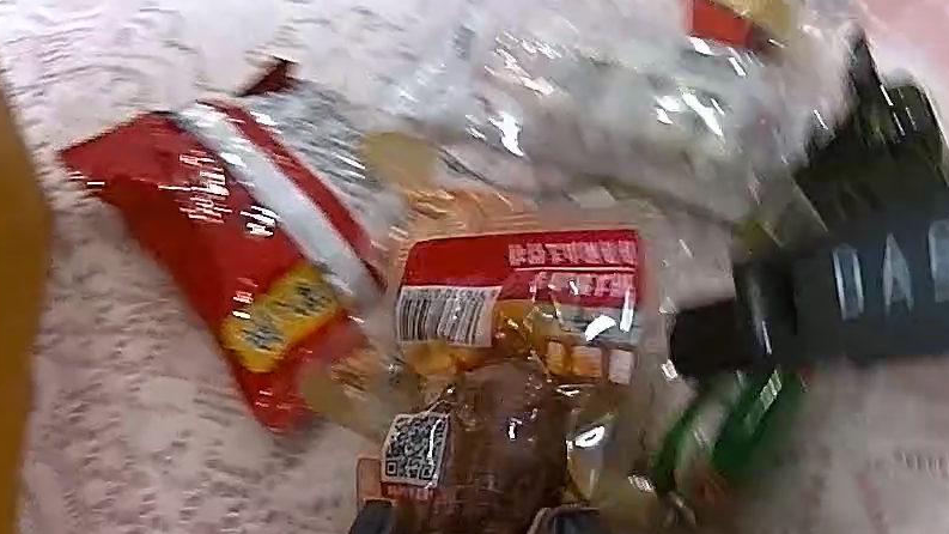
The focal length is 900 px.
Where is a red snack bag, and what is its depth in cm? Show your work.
Pixel: (255, 200)
Edges: (180, 286), (361, 149)
Size in the image = √((361 − 180)² + (286 − 149)²) = 227 px
Actual size ≈ 6.4 cm
Depth = focal length × actual size ÷ size in the image = 900 × 6.4 ÷ 227 = 25.4 cm
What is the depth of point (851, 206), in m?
0.24
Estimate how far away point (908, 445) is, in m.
0.21
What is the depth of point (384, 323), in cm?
22.6
